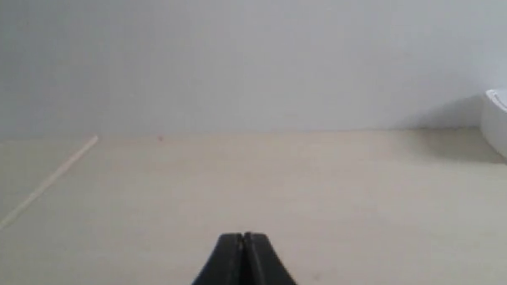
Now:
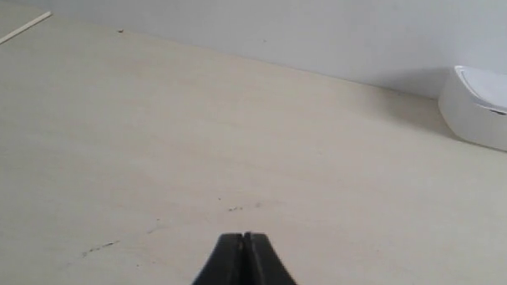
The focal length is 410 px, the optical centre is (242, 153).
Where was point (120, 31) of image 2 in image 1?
[161, 138]
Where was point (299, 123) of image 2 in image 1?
[341, 184]
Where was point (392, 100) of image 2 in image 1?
[431, 138]
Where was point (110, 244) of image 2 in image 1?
out of view
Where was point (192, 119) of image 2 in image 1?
[237, 205]
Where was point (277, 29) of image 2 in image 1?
[299, 100]
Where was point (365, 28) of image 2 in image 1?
[383, 79]
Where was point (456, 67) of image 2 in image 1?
[487, 92]
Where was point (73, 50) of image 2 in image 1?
[122, 165]
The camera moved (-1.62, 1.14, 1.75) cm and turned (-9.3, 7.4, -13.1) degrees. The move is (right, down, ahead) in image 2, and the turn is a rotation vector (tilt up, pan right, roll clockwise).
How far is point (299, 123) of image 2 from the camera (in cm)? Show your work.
Match in image 1: (341, 184)
Lens distortion: small
Corrected for the turn = (341, 184) rotated by (9.3, -7.4, 13.1) degrees = (285, 133)
Parallax in x = 285 - 299 = -14 px
Pixels from centre = 285 - 242 = 43 px
Depth = (focal length * move right - pixels from centre * move ahead) / parallax = (410 * (-1.62) - 43 * 1.75) / (-14) = (-664.2 - 75.25) / (-14) = -739.45 / (-14) = 52.8 cm
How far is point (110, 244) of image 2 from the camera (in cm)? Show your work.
Match in image 1: out of view, so can't triangulate
Depth ~ 32.0 cm
